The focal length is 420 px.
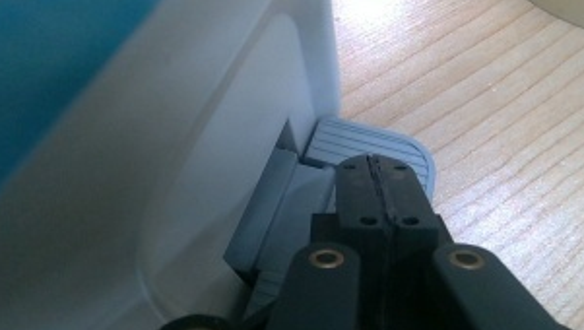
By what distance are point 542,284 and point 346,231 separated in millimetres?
67

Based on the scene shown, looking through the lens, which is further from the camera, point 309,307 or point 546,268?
point 546,268

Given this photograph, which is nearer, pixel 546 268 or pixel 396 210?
pixel 396 210

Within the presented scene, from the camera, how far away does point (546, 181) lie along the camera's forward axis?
0.397 feet

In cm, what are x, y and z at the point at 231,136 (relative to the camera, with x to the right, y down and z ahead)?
(-1.2, -0.6, 9.0)

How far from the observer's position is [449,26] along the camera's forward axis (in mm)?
166

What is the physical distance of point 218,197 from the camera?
92 millimetres

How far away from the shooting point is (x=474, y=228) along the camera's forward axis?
0.117m

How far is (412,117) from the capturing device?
5.67 inches

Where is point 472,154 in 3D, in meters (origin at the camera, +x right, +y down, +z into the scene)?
(0.058, -0.003, 0.131)

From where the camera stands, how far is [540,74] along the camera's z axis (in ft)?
0.472

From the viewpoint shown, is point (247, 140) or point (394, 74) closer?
point (247, 140)

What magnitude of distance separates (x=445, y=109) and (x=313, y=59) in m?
0.057

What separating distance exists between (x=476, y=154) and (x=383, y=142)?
1.44 inches

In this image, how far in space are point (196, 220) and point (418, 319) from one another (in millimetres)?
47

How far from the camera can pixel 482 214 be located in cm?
11.9

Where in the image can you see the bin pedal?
(373, 144)

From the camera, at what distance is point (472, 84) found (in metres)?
0.147
